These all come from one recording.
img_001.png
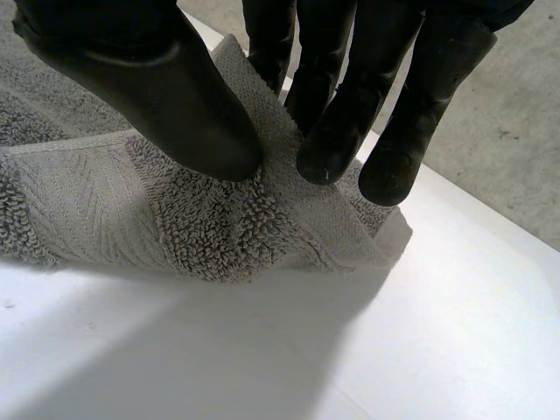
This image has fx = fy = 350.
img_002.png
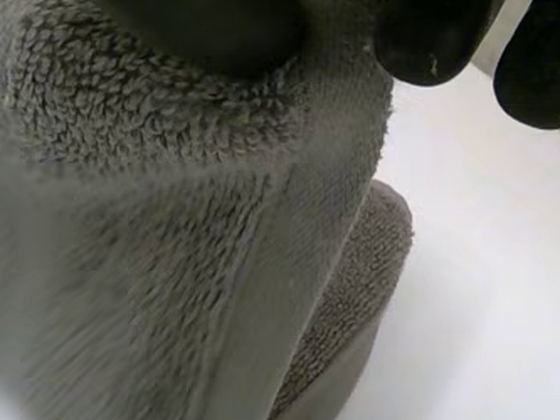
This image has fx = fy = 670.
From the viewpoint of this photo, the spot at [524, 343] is 34.6 cm away.
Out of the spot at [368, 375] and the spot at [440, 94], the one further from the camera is the spot at [440, 94].
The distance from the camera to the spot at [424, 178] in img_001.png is 52.0 cm.
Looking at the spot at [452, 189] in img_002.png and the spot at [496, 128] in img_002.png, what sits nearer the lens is the spot at [452, 189] in img_002.png.
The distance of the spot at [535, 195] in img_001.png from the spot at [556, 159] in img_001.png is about 5.9 cm.
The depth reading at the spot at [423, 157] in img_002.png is 44.3 cm.
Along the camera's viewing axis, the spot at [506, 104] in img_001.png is 52.7 cm out.
